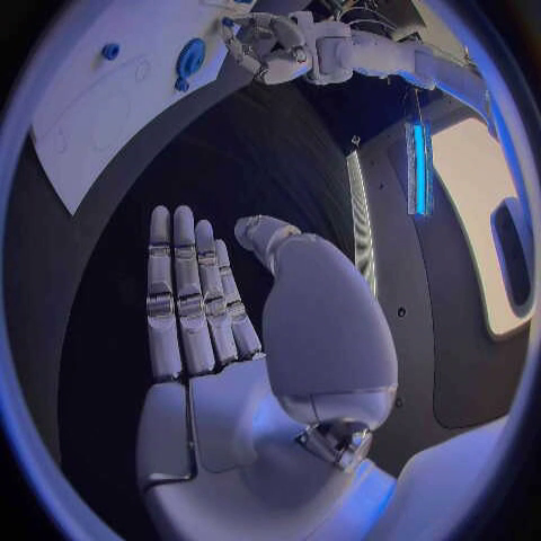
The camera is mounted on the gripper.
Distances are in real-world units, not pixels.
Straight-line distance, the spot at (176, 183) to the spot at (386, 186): 8.6 feet.
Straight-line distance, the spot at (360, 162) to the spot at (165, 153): 10.2 feet.
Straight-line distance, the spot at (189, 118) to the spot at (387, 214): 7.6 feet.
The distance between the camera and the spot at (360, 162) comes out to 7.3 feet.
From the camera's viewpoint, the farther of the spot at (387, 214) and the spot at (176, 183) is the spot at (387, 214).
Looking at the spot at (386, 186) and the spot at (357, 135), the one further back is the spot at (357, 135).
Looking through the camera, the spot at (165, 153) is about 0.9 feet away.
